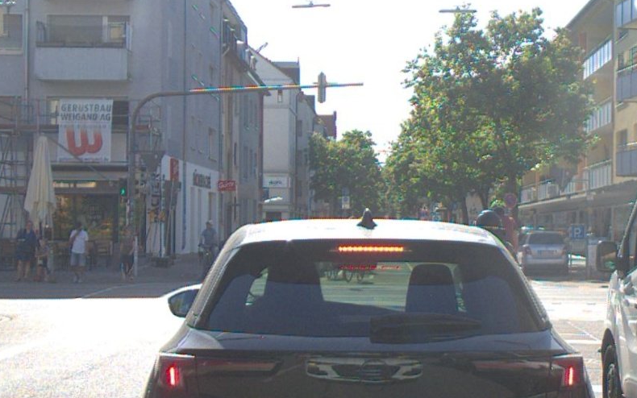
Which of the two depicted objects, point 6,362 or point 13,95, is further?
point 13,95

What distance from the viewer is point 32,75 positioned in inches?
1871

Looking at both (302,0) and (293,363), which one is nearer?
(293,363)

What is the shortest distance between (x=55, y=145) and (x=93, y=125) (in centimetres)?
206

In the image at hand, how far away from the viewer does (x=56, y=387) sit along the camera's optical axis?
12677 millimetres

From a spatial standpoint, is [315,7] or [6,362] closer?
[6,362]

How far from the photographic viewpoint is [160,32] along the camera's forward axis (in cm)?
4734

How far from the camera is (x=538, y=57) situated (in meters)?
53.1

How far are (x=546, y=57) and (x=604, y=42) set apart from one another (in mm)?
13282

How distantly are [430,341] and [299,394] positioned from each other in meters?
0.50

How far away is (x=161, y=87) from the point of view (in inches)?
1863

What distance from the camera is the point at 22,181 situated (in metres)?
47.4

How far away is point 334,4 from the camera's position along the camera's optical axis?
155ft

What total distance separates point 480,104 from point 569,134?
17.3 feet

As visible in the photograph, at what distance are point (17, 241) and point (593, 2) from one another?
3123 centimetres

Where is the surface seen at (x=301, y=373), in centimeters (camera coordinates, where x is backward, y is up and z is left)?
(-450, -58, 6)

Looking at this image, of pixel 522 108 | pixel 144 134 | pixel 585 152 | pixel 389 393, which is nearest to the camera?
pixel 389 393

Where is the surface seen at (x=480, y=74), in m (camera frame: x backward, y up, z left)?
(-53.43, 4.90, -6.69)

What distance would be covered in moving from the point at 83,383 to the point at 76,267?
25.0 metres

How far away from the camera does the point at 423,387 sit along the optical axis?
175 inches

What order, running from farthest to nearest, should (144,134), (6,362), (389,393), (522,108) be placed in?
(522,108)
(144,134)
(6,362)
(389,393)

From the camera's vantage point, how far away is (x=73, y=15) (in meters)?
47.5

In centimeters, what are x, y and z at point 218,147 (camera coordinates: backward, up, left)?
(-6300, 235, 478)
